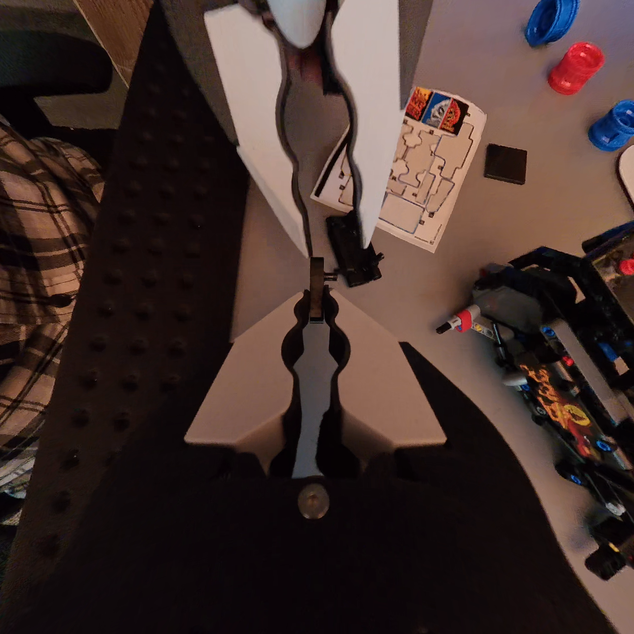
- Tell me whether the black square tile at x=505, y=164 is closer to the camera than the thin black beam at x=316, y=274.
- no
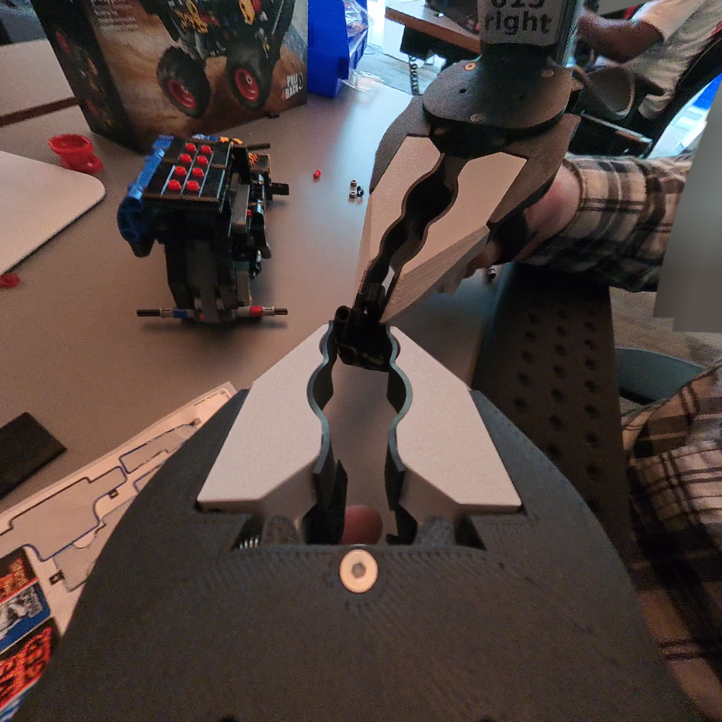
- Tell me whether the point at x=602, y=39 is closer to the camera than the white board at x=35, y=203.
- no
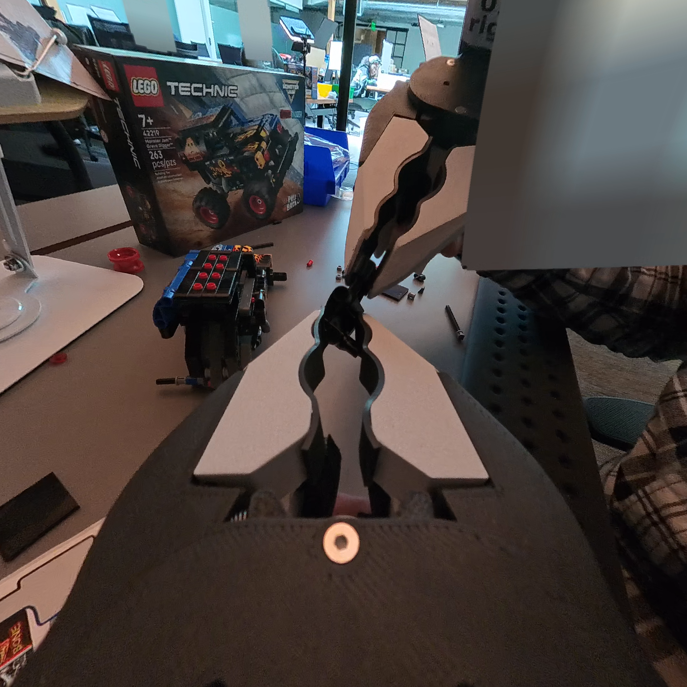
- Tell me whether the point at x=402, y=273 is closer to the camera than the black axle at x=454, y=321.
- yes
